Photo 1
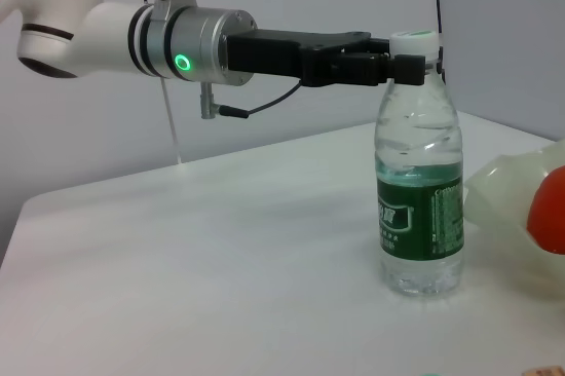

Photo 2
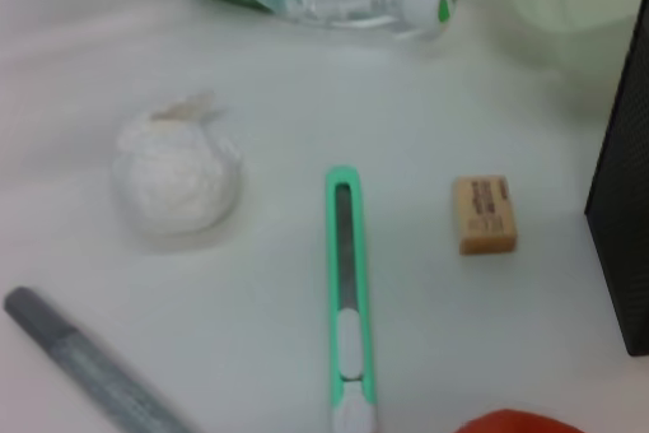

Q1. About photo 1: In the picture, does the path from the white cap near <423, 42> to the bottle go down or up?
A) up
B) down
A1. B) down

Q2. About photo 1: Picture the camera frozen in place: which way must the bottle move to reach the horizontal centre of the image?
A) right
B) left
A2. B) left

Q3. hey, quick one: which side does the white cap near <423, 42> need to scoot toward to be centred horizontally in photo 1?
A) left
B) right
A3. A) left

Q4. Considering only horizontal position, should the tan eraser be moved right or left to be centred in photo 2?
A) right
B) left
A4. B) left

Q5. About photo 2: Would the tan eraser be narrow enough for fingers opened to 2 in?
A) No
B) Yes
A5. B) Yes

